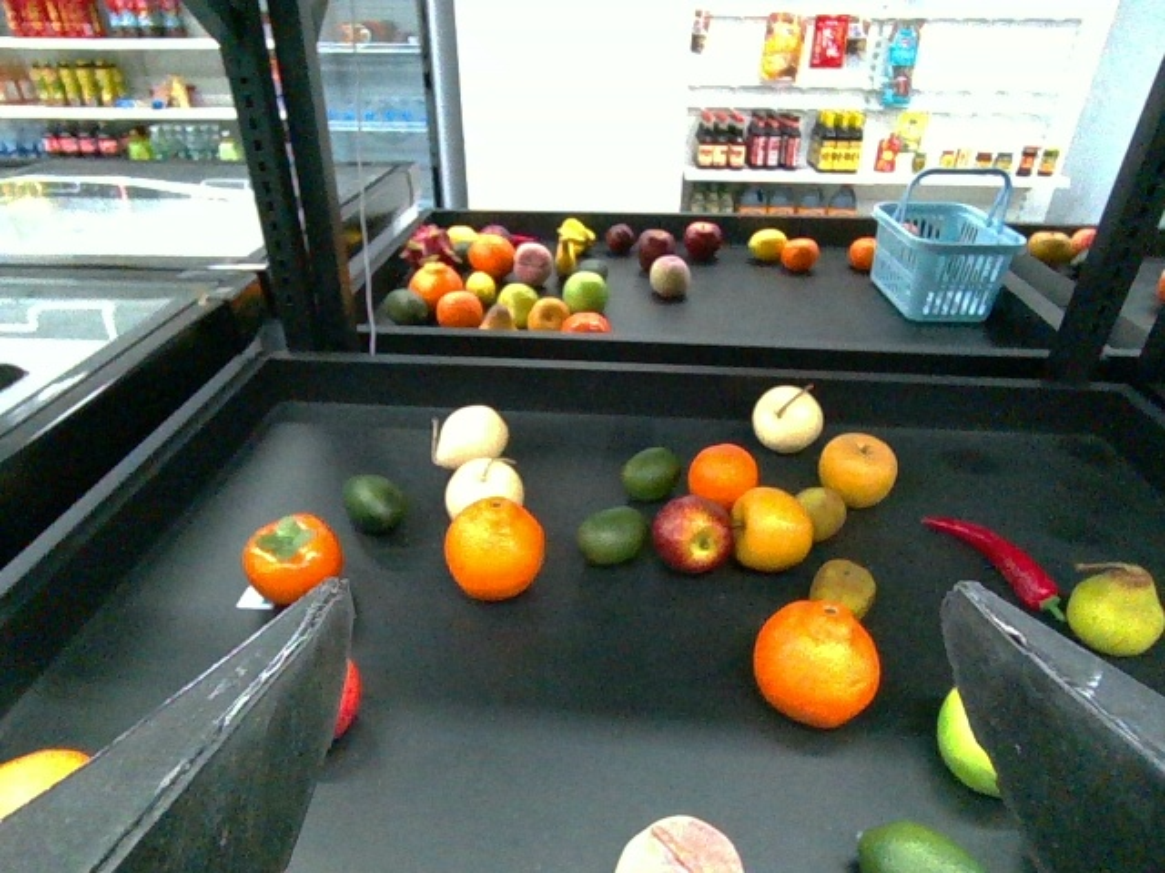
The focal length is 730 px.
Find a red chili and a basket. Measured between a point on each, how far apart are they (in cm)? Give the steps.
Red chili: at (1029, 581), depth ≈ 71.8 cm
Basket: at (940, 268), depth ≈ 147.0 cm
Gap across the image ≈ 57.3 cm
Depth gap = 147.0 - 71.8 = 75.2 cm
Distance = sqrt(gap across the image^2 + depth gap^2) = sqrt(57.3^2 + 75.2^2) = 94.5 cm
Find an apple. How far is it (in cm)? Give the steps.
Pixel: (694, 526)
Opposite edges: (652, 534), (732, 534)
Apparent size = 732 - 652 = 80 px
True size ≈ 8.2 cm
Depth = focal length * true size / apparent size = 730 * 8.2 / 80 = 74.8 cm
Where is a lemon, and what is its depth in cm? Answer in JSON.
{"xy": [767, 244], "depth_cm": 182.7}
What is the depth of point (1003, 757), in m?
0.088
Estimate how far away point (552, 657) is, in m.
0.664
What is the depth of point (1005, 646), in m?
0.087
